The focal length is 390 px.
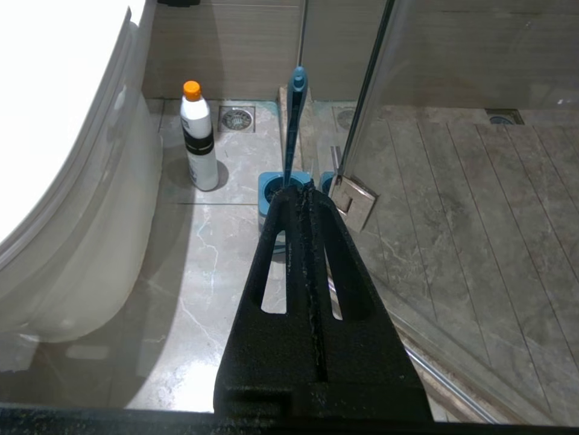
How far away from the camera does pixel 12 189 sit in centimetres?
38.2

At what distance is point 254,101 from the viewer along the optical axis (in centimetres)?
112.0

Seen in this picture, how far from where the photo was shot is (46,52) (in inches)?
20.29

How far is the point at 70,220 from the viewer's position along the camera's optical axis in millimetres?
432

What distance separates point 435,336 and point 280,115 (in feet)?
2.180

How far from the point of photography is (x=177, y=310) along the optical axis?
30.59 inches

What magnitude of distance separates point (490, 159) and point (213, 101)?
0.860 meters

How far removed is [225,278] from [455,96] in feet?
1.922

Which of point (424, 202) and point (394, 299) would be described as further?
point (394, 299)

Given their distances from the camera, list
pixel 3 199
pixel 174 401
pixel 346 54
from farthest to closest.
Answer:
pixel 346 54
pixel 174 401
pixel 3 199

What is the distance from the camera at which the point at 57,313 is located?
2.087ft

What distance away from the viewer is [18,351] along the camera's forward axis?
2.311 feet

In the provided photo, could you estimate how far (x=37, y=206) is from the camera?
1.244ft

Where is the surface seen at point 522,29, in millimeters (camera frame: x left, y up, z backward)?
(-180, 146, -314)

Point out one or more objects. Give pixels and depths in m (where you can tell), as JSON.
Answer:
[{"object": "toilet brush", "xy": [295, 120]}, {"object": "cleaner", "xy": [197, 139], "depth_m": 0.788}]

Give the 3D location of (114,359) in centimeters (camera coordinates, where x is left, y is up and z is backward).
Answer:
(33.1, -26.9, -71.5)

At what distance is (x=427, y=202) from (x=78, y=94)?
17.92 inches

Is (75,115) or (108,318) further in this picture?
(108,318)
